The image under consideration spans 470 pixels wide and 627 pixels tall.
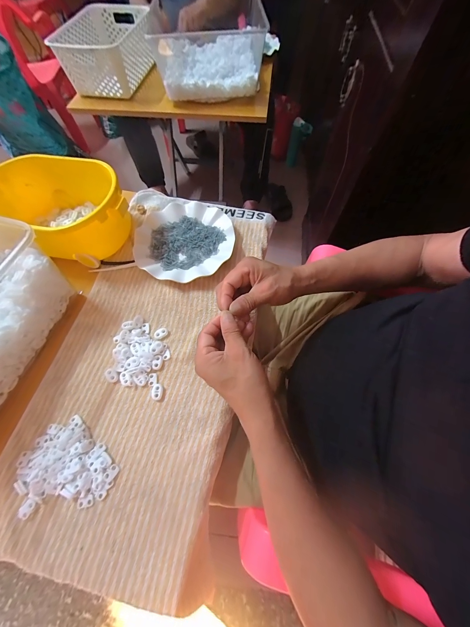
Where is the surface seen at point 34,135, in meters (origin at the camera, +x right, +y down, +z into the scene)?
(-0.839, -0.742, 0.952)

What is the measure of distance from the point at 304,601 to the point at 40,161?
0.694 meters

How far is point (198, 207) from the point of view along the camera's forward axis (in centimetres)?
46.3

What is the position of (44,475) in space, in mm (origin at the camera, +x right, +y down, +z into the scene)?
(-240, 203, 287)

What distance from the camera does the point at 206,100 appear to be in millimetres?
662

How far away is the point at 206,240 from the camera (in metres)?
0.436

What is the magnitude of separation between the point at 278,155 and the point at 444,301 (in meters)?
1.201

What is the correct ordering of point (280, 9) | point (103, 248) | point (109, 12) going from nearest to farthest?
point (103, 248), point (109, 12), point (280, 9)

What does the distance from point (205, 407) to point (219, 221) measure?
1.111 ft

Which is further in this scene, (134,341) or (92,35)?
(92,35)

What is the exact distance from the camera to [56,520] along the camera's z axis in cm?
27.7

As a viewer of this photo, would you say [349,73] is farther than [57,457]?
Yes

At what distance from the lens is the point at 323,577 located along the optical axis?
206mm

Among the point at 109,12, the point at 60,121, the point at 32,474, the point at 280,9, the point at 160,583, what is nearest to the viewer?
the point at 160,583

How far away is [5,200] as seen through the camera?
42.7cm

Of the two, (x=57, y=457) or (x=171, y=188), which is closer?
(x=57, y=457)

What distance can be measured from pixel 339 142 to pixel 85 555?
158.9 cm

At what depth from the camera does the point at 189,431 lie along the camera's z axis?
0.314 m

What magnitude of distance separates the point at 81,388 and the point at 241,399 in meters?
0.251

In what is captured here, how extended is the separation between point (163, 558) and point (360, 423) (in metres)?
0.271

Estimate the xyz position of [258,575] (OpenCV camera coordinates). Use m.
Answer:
(0.026, 0.288, 0.251)

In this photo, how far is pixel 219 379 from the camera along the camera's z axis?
250mm

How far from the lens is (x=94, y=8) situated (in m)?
0.704
